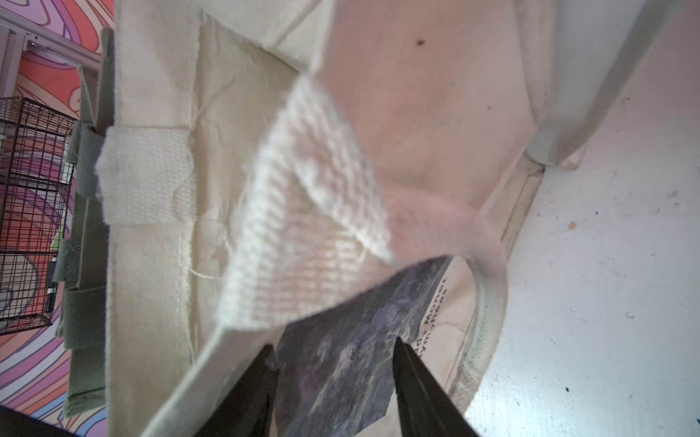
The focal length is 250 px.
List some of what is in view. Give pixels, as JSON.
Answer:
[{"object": "webbing handle", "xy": [302, 227]}]

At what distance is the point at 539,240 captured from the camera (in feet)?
0.814

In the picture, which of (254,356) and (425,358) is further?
(425,358)

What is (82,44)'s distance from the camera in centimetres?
57.0

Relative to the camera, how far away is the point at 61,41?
1.803ft

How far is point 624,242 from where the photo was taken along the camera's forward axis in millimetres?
214

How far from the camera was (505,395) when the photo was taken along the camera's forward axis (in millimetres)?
251

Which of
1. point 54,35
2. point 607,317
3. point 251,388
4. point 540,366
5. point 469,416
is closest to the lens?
point 251,388

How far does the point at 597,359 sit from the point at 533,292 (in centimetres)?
6.4

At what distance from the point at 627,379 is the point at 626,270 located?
0.084m

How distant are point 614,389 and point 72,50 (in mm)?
1052

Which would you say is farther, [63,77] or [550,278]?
[63,77]

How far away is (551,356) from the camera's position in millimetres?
233

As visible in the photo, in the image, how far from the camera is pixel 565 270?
0.768 feet

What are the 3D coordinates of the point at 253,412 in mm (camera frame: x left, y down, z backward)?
(25, 54, -72)

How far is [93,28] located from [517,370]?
940mm

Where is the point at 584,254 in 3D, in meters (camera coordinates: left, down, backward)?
(-0.230, 0.031, -0.228)

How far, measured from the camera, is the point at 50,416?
1.697ft
